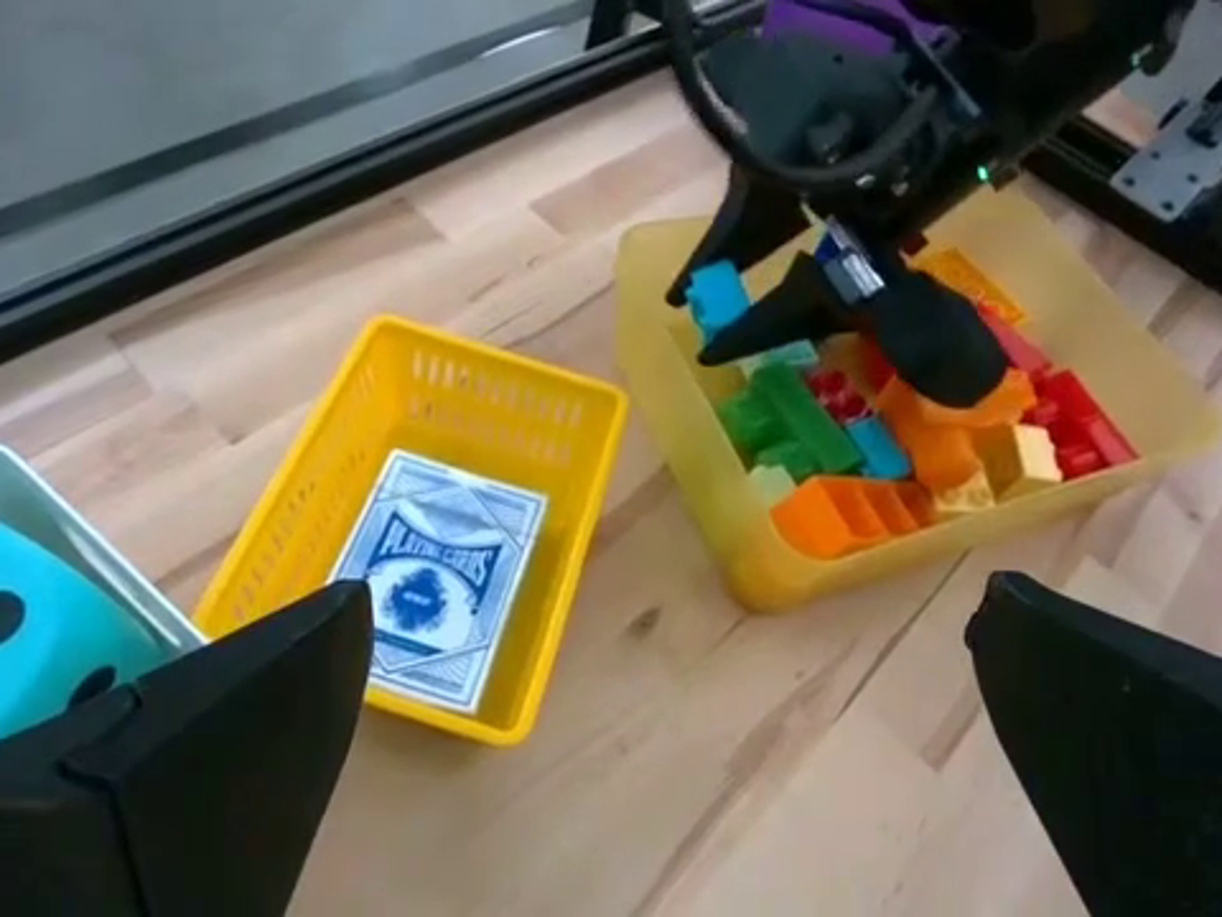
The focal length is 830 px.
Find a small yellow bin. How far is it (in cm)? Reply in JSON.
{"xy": [441, 396], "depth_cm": 36.0}
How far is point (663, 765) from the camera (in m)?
0.318
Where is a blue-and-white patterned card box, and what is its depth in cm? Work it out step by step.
Pixel: (446, 531)
Edges: (344, 550), (510, 608)
Size in the image = sqrt((510 - 344)^2 + (608 - 550)^2) = 176 px
Physical size: about 6.4 cm
Depth = focal length * physical size / size in the image = 830 * 6.4 / 176 = 30.2 cm
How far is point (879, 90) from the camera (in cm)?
28.2
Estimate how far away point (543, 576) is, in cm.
32.1
